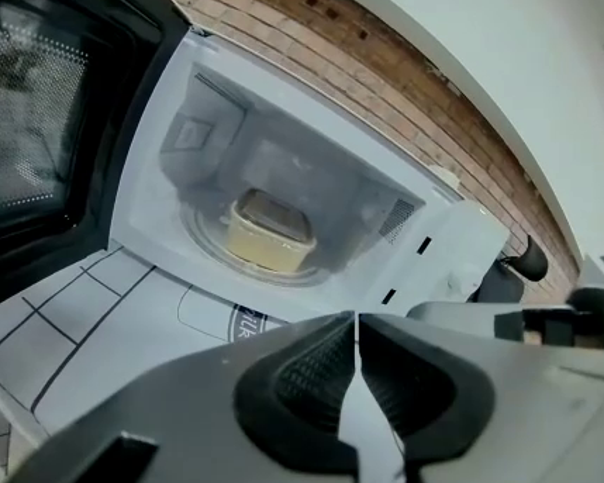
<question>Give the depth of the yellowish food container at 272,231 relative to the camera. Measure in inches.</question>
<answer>9.9 inches</answer>
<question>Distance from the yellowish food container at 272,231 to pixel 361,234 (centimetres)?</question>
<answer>14.6 centimetres</answer>
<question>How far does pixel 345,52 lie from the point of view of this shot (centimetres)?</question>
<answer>47.2 centimetres</answer>
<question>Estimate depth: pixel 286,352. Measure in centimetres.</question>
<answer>7.2 centimetres</answer>
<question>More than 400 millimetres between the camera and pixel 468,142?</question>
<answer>yes</answer>
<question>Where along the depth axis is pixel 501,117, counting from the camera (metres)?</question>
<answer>0.427 metres</answer>
